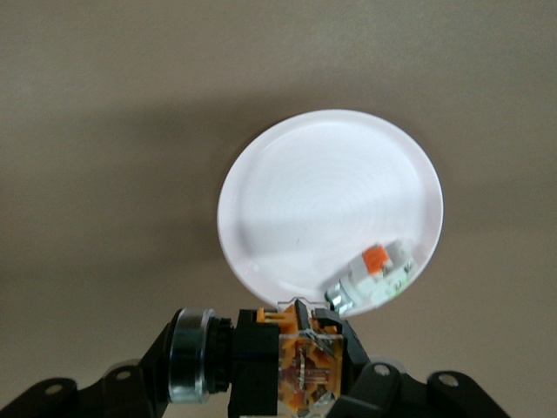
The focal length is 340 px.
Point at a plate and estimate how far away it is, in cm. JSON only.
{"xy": [322, 200], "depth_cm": 28.8}
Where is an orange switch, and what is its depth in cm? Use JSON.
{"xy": [291, 366], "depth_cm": 12.5}
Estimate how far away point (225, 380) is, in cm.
12.5
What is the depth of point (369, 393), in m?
0.097
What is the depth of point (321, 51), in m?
0.248
